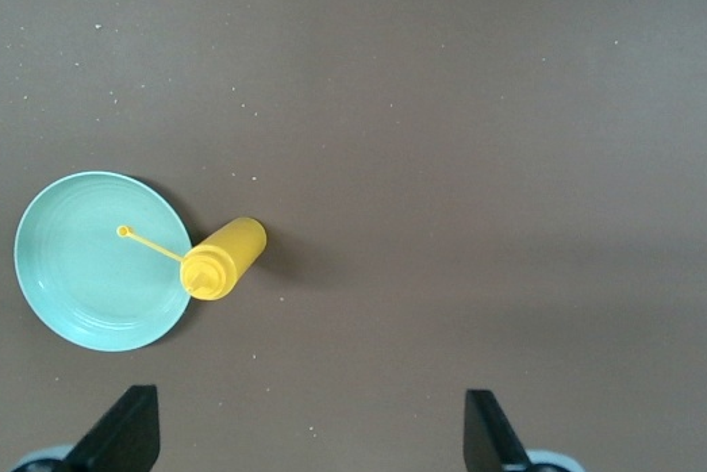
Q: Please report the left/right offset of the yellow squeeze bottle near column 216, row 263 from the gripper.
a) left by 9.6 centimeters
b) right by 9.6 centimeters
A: a)
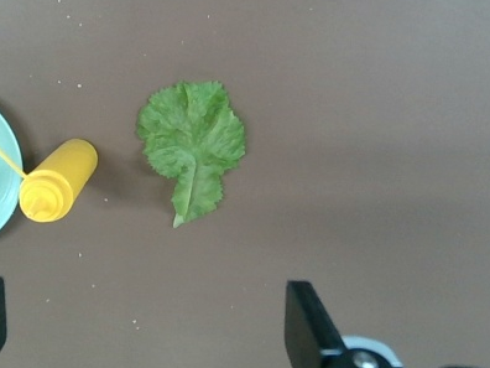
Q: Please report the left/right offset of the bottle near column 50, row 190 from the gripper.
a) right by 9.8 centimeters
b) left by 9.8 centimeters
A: b)
